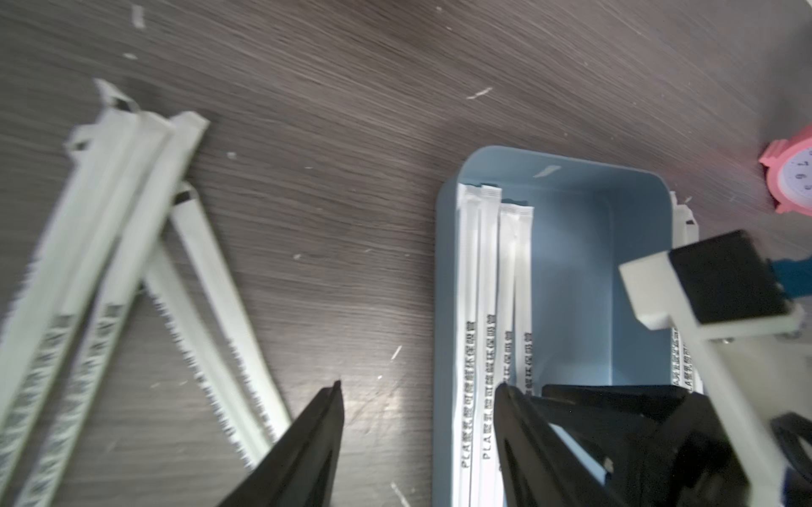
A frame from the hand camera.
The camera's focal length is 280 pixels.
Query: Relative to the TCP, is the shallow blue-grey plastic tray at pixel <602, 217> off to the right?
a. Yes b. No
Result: a. Yes
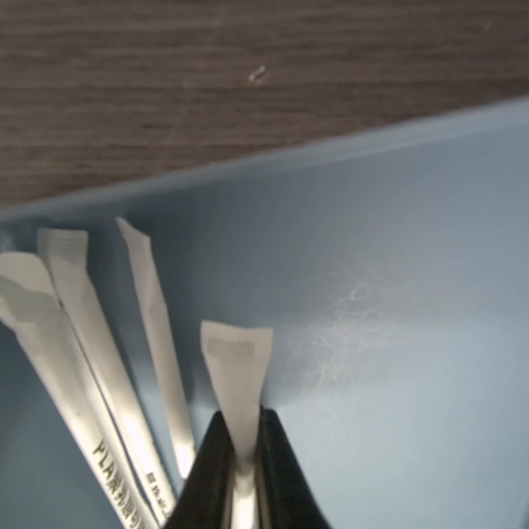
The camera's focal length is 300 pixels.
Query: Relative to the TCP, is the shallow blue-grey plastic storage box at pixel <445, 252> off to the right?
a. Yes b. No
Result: a. Yes
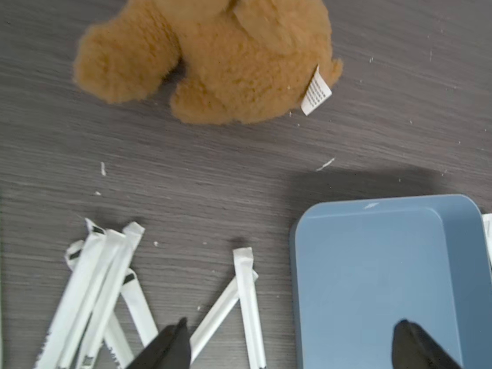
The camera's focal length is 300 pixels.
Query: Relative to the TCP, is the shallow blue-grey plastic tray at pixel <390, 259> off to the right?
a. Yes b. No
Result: a. Yes
